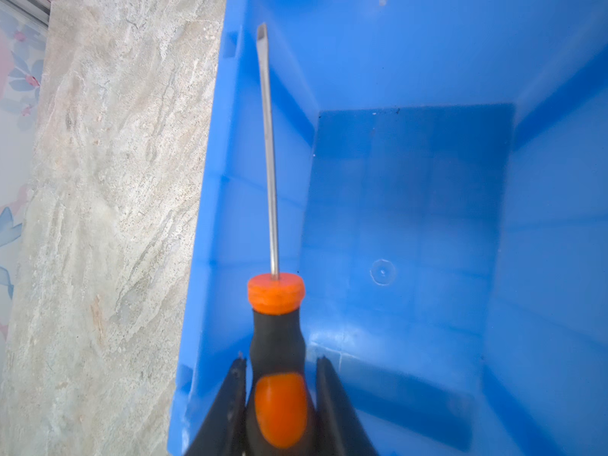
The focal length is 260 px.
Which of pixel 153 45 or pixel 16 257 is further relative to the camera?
pixel 16 257

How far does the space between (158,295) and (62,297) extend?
0.17 m

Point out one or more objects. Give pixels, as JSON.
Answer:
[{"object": "screwdriver", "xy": [277, 339]}]

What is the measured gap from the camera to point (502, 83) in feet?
0.50

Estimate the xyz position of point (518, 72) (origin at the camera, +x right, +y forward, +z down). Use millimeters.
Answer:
(112, 142, -77)

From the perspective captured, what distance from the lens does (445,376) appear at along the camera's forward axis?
0.17 metres

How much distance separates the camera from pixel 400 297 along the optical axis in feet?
0.60

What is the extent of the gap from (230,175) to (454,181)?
148mm

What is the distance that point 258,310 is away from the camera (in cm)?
8.2

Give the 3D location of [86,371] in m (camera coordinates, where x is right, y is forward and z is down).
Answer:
(-0.261, 0.288, 0.161)

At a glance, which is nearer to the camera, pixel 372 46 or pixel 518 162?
pixel 372 46

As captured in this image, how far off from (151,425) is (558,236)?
35.1 centimetres

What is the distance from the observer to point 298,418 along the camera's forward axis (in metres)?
0.07

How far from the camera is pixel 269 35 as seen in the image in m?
0.12

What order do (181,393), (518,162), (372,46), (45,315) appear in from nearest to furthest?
1. (181,393)
2. (372,46)
3. (518,162)
4. (45,315)

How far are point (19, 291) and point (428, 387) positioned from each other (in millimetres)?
533

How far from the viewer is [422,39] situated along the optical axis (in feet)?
0.41

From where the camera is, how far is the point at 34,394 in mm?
321
